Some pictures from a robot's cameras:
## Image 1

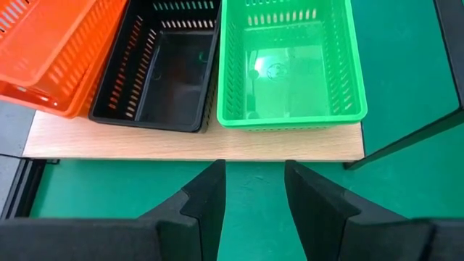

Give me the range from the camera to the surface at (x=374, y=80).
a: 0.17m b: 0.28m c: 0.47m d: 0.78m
b
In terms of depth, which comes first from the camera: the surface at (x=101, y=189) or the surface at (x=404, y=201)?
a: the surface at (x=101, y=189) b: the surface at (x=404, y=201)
b
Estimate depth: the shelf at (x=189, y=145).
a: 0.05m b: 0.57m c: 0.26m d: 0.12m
c
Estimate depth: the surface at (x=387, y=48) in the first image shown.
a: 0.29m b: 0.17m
a
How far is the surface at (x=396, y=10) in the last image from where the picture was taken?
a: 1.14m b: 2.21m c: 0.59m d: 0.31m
d
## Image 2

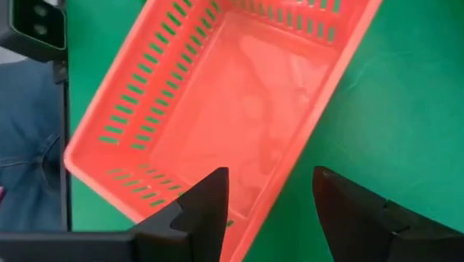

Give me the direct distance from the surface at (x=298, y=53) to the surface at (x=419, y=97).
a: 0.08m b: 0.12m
a
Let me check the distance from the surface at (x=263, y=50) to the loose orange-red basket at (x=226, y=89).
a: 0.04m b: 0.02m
a
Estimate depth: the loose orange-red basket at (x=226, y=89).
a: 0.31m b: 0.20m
b
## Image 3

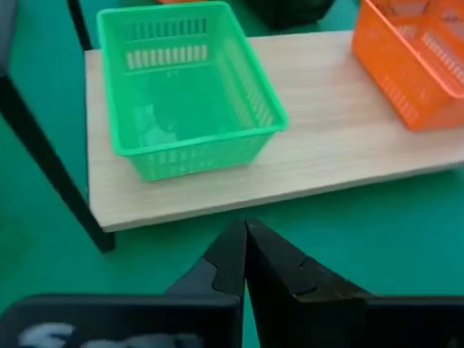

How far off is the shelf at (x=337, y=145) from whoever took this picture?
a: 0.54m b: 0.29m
b
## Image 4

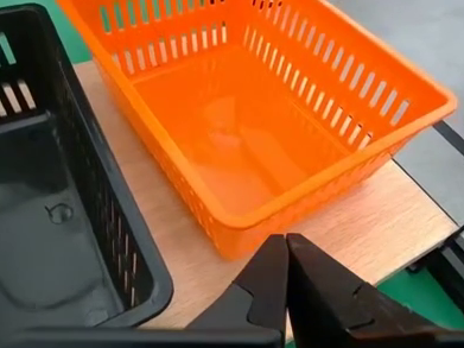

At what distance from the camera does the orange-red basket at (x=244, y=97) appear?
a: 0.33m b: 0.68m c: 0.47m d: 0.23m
d
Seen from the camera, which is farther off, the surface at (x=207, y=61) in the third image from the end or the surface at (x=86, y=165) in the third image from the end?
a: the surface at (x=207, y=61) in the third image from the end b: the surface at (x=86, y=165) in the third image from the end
a
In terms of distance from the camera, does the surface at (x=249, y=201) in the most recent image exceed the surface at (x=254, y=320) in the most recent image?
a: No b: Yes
b
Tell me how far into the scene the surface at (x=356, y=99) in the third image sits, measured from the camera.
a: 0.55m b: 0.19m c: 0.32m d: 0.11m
c
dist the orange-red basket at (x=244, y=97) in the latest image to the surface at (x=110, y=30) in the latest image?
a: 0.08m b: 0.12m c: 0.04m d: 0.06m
a
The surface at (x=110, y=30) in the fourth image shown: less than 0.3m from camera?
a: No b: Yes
b
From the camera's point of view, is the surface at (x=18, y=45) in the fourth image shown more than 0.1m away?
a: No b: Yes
b
